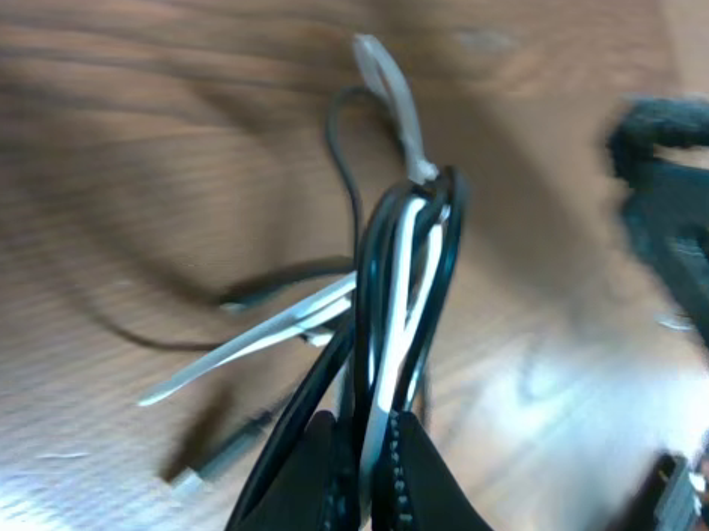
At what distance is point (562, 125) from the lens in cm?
43.0

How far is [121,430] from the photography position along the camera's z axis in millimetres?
179

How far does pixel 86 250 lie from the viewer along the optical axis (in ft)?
0.58

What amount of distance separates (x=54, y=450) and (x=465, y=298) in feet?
0.76

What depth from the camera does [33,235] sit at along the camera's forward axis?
16.8 cm

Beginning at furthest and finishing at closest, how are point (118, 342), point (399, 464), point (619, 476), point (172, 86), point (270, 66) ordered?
point (619, 476), point (270, 66), point (172, 86), point (118, 342), point (399, 464)

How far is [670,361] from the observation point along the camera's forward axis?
1.792ft

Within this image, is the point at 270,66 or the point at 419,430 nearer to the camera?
the point at 419,430

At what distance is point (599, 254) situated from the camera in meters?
0.45

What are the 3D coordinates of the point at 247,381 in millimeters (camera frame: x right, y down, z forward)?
(-46, 50, 213)

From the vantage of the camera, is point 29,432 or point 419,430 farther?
point 29,432

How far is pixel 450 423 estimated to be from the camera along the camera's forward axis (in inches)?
11.59

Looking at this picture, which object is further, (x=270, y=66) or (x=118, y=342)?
(x=270, y=66)

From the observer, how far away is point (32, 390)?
0.16 meters

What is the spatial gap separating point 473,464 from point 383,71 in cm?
24.7

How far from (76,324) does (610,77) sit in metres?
0.55

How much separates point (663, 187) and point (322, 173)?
0.574ft

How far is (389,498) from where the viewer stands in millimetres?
71

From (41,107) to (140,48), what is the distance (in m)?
0.05

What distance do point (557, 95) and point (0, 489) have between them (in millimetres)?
461

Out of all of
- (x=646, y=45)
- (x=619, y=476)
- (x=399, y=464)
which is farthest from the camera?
(x=646, y=45)

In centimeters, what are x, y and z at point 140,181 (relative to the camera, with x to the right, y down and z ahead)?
(-8.4, -3.3, 19.3)

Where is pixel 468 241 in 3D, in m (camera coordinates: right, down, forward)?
(0.076, -0.016, 0.324)
